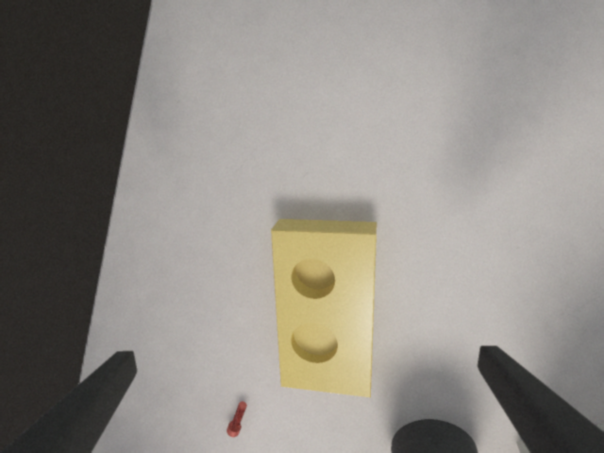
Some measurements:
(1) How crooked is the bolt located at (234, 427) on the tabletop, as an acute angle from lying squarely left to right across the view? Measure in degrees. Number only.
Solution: 71
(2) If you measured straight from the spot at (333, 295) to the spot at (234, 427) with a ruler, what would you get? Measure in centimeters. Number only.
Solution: 11.1
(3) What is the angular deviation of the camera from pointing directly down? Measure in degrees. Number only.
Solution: 23
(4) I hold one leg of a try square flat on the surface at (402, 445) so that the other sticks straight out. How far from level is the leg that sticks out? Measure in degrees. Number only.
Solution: 0
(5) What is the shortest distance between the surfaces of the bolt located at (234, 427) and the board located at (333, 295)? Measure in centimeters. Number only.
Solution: 3.5
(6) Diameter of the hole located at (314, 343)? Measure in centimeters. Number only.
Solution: 2.2
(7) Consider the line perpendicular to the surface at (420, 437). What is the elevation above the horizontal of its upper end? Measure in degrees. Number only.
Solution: 0
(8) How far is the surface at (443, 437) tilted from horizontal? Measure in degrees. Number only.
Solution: 90
